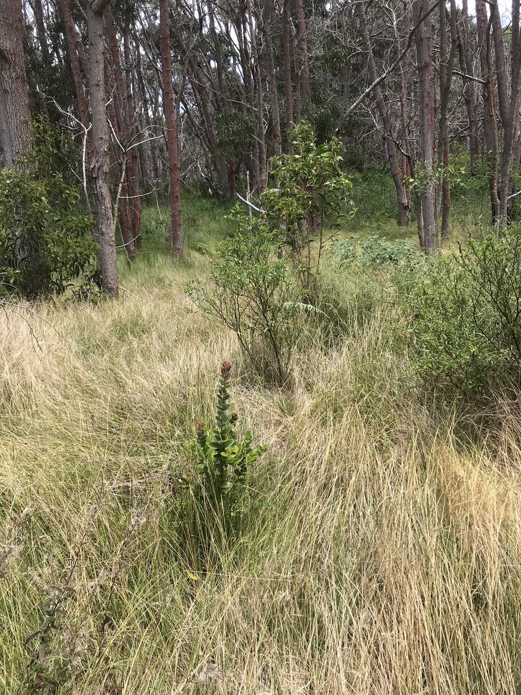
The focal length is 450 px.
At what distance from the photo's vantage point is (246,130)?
13766 millimetres

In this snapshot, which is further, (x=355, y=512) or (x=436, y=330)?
(x=436, y=330)

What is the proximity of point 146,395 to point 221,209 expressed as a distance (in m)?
14.9

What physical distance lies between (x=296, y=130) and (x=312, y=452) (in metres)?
3.34

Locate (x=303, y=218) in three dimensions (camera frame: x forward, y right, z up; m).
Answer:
(4.31, 0.41, 1.24)

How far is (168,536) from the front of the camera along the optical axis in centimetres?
193

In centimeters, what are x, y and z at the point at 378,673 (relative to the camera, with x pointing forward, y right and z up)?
(143, 37, -103)

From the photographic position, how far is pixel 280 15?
13.3 meters

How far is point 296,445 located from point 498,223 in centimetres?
287

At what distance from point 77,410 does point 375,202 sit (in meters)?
15.1

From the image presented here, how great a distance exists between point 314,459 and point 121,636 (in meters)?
1.20

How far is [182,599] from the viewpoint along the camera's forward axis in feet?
5.50

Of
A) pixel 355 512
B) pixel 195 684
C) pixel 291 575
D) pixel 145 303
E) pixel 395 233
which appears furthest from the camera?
pixel 395 233

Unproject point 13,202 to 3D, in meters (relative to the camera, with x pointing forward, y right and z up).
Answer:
(5.67, -3.10, 1.82)

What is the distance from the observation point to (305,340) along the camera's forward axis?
3854mm

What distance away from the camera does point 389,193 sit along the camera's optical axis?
17.1m

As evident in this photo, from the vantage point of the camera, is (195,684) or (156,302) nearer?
(195,684)

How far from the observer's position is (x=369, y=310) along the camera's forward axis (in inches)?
170

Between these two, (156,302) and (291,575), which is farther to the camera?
(156,302)

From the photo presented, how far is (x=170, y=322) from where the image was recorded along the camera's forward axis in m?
4.96

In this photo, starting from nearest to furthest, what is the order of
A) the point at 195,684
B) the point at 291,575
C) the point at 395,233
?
the point at 195,684 < the point at 291,575 < the point at 395,233

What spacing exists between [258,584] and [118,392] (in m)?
1.82

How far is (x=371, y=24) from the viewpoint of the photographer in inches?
634
